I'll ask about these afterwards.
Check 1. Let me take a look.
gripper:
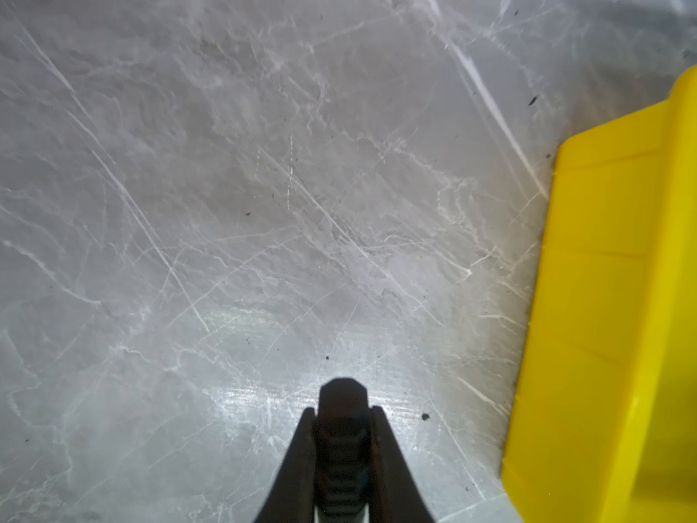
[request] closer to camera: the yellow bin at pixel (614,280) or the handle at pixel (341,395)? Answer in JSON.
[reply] {"estimate": "handle"}
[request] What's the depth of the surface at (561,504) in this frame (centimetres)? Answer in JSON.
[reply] {"estimate_cm": 15.0}
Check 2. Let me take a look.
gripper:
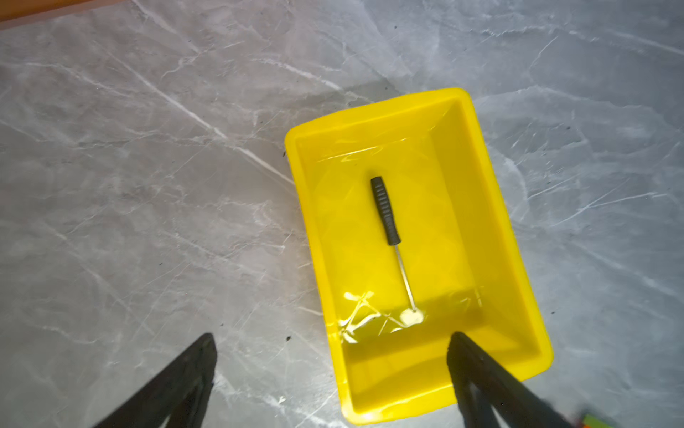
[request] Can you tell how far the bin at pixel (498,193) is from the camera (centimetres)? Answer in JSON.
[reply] {"estimate_cm": 21.2}
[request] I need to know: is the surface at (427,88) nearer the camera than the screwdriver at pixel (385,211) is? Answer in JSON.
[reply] {"estimate": false}
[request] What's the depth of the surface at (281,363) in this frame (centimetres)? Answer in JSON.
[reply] {"estimate_cm": 26.5}
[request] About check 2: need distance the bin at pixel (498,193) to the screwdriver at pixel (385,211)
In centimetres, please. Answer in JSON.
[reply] {"estimate_cm": 10.5}
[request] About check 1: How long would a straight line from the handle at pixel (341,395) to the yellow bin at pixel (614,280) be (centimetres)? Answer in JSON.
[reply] {"estimate_cm": 13.6}
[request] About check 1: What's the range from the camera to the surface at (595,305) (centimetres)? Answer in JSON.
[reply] {"estimate_cm": 14.3}
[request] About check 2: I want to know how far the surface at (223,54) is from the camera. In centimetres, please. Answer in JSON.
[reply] {"estimate_cm": 31.5}
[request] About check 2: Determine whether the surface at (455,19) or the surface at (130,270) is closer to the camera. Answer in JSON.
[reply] {"estimate": "surface at (130,270)"}
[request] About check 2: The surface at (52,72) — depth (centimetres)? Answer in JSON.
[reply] {"estimate_cm": 31.2}
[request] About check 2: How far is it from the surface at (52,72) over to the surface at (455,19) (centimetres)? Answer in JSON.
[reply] {"estimate_cm": 53.6}
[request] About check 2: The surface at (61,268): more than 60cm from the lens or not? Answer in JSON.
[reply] {"estimate": false}
